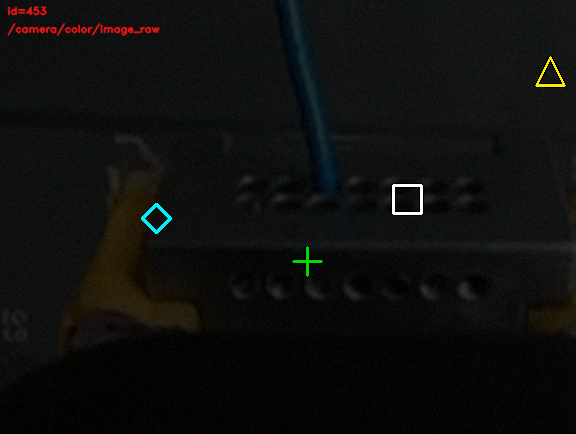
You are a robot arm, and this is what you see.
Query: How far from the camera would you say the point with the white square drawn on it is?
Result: It's roughly 122 millimeters from the lens.
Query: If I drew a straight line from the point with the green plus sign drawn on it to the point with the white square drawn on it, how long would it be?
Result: About 14 millimeters apart.
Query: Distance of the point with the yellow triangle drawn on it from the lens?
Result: Depth: 249 millimeters.
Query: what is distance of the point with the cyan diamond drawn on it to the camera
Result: The camera is 121 millimeters from the point with the cyan diamond drawn on it.
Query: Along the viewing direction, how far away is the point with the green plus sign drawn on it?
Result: 116 millimeters or so.
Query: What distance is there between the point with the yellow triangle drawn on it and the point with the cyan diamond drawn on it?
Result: About 150 millimeters.
